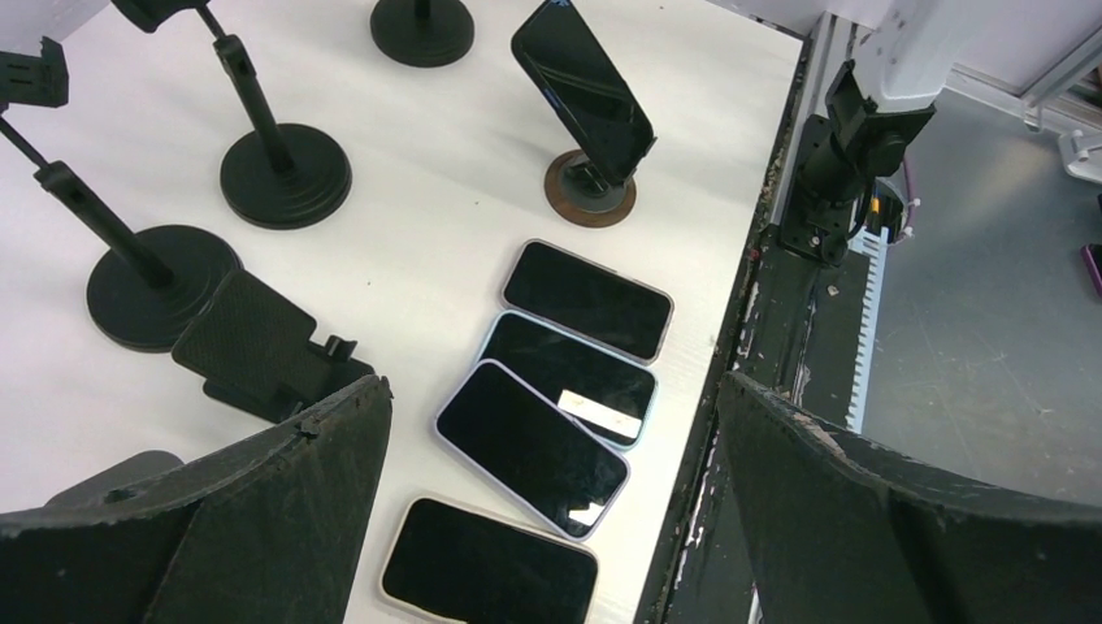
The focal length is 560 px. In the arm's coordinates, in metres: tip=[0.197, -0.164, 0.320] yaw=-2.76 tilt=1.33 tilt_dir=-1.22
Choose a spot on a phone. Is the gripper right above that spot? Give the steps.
Phone: at (582, 91)
Where the gripper would land: (512, 510)
Gap right in the image ≈ 0.046 m
Gap up in the image ≈ 0.313 m
Image right, in the arm's axes = (cos(yaw), sin(yaw)) = (cos(-2.76), sin(-2.76)) = (-0.928, -0.372)
Image up, in the arm's axes = (-sin(yaw), cos(yaw)) = (0.372, -0.928)
Move = gap right × image right + gap up × image up = 0.046 × (-0.928, -0.372) + 0.313 × (0.372, -0.928) = (0.074, -0.308) m
New position = tip + move = (0.197, -0.164) + (0.074, -0.308) = (0.271, -0.472) m
Distance to move = √(0.074² + (-0.308)²) = 0.317 m
Lined up (within 0.02 m)? 0.317 ≥ 0.02, so no
